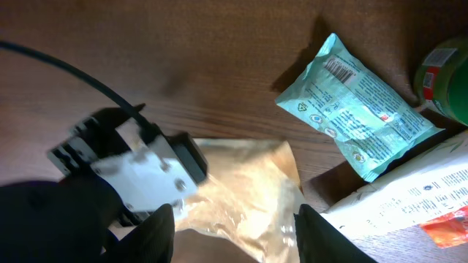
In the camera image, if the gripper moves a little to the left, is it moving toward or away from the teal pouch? Away from
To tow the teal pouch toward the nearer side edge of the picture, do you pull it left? No
